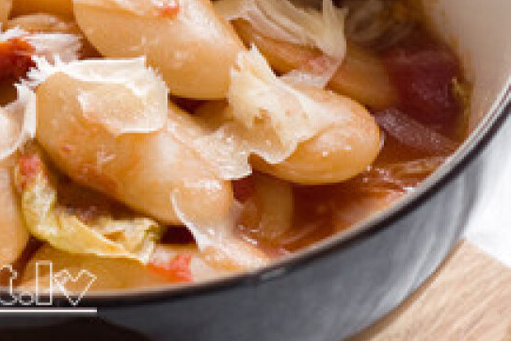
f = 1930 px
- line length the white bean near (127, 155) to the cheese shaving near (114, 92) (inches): 0.4
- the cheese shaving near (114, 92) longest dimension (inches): 0.8
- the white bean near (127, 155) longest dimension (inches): 1.2
